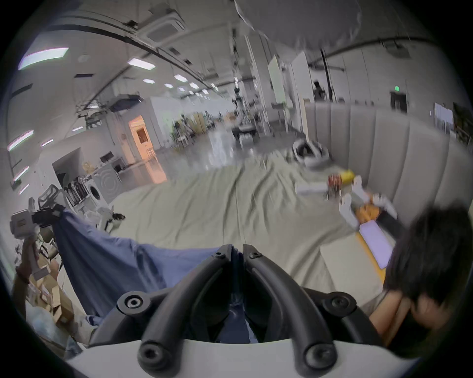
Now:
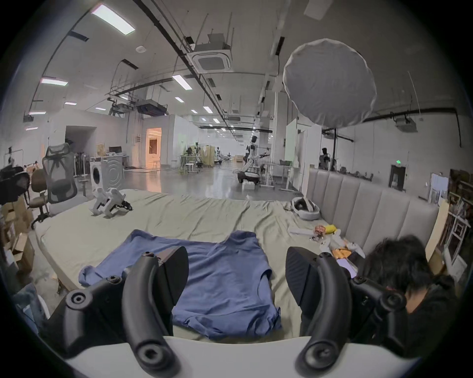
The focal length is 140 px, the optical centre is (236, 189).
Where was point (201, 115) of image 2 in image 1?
[177, 86]
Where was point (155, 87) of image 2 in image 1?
[118, 81]
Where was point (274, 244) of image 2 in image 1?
[278, 217]
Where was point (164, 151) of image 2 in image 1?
[153, 136]
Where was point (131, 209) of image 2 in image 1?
[123, 217]
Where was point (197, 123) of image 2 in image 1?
[177, 95]
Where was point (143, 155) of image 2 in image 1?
[135, 148]
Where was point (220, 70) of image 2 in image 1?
[175, 35]
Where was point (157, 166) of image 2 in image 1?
[152, 153]
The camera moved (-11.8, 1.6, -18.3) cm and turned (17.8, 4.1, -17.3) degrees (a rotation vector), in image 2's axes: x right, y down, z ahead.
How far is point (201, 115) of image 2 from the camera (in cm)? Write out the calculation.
Match in image 1: (177, 86)
Lens distortion: too large to triangulate
Depth ≈ 714.8 cm
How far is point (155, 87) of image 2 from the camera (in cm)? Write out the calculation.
Match in image 1: (118, 81)
Lens distortion: too large to triangulate
Depth ≈ 513.4 cm
